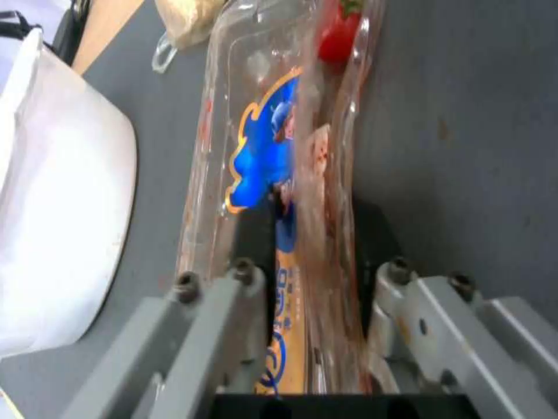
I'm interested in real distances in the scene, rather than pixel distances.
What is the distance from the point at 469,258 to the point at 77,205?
25.8 cm

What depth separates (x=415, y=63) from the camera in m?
0.14

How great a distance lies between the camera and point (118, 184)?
246 mm

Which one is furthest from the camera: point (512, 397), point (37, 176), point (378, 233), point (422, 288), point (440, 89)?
point (37, 176)

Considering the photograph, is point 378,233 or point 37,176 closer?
point 378,233

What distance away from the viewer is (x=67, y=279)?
0.23 m

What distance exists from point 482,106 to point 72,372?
14.03 inches

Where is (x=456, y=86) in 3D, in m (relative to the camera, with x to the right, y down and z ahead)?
(0.079, -0.042, 0.125)

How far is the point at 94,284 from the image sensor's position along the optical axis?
0.24m

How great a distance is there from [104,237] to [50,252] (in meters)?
0.04

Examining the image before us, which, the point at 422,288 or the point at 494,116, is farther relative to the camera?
the point at 494,116

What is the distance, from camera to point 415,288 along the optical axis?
0.253ft

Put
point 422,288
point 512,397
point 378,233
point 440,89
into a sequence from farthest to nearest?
point 440,89 → point 378,233 → point 422,288 → point 512,397

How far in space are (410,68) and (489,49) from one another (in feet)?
0.10

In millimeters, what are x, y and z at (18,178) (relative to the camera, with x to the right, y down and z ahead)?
(-174, -16, 188)

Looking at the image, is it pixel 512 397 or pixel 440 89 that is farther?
pixel 440 89

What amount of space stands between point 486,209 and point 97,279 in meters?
0.28

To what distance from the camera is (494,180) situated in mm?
111

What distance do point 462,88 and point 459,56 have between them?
0.01m

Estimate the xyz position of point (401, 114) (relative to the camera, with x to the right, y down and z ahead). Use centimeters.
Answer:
(5.9, -3.5, 13.6)

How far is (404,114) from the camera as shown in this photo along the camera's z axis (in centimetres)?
13.6

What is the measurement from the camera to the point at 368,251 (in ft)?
0.32

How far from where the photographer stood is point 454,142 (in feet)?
0.40
